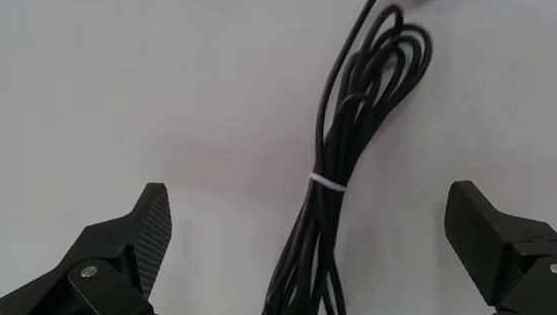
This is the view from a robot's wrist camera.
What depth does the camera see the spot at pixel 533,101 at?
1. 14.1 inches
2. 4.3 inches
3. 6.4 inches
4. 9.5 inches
3
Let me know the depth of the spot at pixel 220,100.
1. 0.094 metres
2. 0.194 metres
2
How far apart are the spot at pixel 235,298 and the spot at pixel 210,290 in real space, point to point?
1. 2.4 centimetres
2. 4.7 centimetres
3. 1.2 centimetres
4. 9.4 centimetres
3
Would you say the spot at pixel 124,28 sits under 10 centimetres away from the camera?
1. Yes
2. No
2
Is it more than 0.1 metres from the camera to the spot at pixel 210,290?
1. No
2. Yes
2
